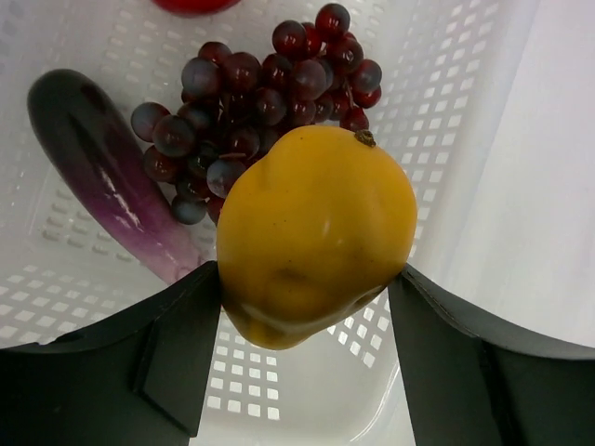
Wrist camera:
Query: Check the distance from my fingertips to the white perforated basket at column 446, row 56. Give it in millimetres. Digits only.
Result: 155
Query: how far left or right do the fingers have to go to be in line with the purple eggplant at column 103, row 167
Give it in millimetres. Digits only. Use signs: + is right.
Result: -111
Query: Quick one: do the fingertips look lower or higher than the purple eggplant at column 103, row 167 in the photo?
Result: lower
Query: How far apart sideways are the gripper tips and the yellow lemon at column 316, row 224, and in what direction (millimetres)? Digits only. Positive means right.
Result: 3
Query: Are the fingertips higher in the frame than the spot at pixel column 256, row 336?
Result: yes
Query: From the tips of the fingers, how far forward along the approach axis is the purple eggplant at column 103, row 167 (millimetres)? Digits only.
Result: 69
